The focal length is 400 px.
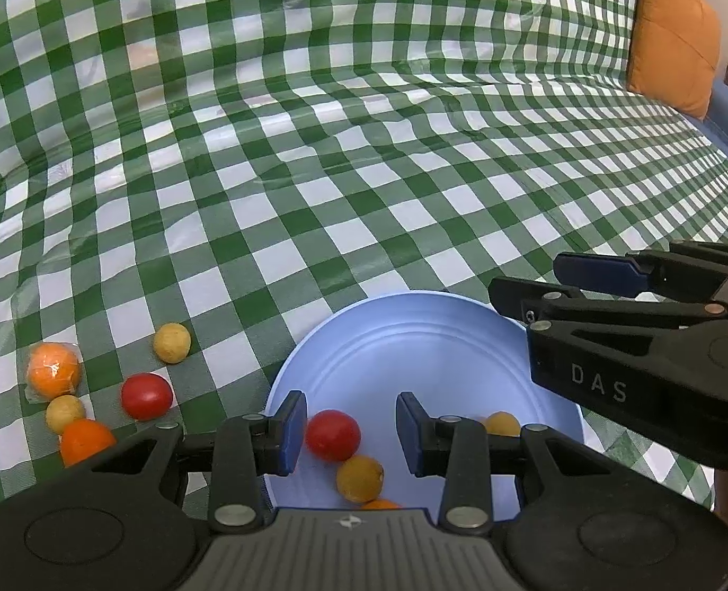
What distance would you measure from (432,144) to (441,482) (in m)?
0.338

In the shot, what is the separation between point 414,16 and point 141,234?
453mm

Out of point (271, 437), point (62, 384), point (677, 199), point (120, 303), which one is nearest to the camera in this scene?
point (271, 437)

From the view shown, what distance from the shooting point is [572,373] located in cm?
10.0

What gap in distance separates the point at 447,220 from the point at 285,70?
11.39 inches

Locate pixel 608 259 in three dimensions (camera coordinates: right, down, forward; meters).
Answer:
(0.116, -0.018, 0.160)

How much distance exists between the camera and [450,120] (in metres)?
0.440

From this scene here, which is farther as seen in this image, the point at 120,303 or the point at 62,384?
the point at 120,303

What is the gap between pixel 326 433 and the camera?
0.204m

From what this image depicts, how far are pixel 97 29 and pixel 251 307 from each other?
349mm

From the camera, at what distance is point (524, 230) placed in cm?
35.6

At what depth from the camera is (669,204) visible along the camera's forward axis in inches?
17.86

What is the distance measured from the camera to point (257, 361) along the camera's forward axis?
0.251 m

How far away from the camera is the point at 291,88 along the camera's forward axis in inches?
17.15

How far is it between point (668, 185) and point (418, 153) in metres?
0.454

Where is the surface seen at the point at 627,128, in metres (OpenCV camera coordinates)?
(0.496, -0.316, 0.571)

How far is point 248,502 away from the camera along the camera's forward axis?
0.203 feet

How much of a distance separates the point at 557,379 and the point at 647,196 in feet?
1.696

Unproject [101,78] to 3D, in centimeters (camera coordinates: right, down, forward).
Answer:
(-28.1, -23.8, 30.9)

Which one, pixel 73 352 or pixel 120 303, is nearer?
pixel 73 352

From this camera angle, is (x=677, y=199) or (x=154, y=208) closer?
(x=154, y=208)

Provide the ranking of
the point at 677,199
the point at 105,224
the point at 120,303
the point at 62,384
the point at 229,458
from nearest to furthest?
the point at 229,458
the point at 62,384
the point at 120,303
the point at 105,224
the point at 677,199

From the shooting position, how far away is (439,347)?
26.5cm
